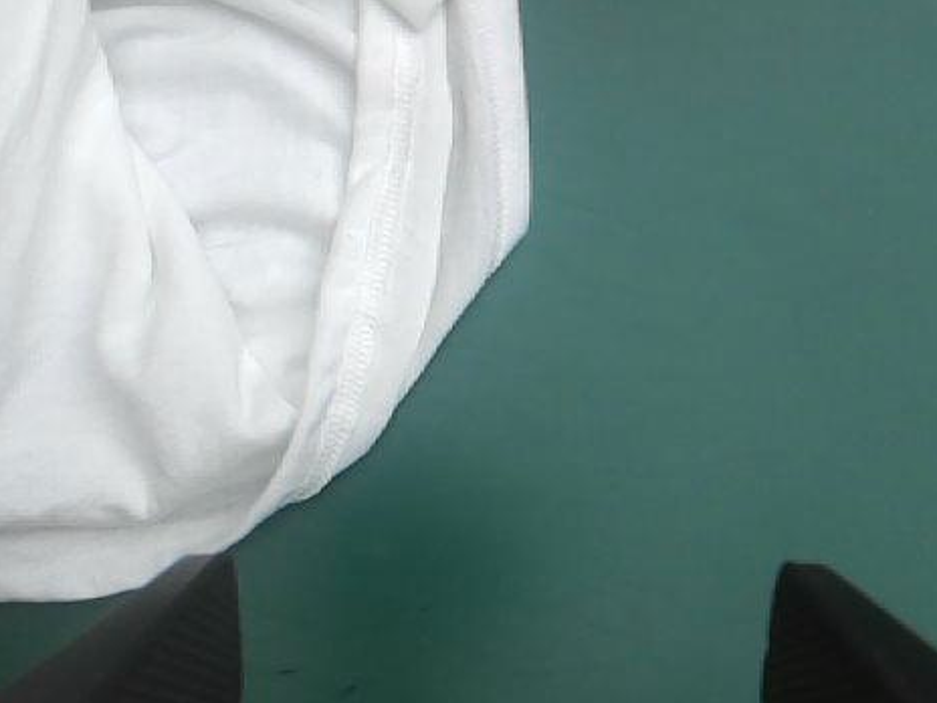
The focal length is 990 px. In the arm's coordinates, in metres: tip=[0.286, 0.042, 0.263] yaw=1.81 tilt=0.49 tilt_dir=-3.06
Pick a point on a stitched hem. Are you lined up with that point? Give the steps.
Stitched hem: at (368, 334)
Spot straight below the gripper: (445, 547)
Gap right in the picture ≈ -0.025 m
Gap up in the picture ≈ 0.064 m
Picture right, in the arm's axes = (cos(yaw), sin(yaw)) = (cos(1.81), sin(1.81)) = (-0.237, 0.972)
Picture up, in the arm's axes = (-sin(yaw), cos(yaw)) = (-0.972, -0.237)
Move = gap right · picture right + gap up · picture up = -0.025 · (-0.237, 0.972) + 0.064 · (-0.972, -0.237) = (-0.056, -0.039) m
Goal = tip + move = (0.286, 0.042) + (-0.056, -0.039) = (0.230, 0.003) m
Distance to move = √((-0.056)² + (-0.039)²) = 0.068 m
Lined up (within 0.02 m)? 0.068 ≥ 0.02, so no
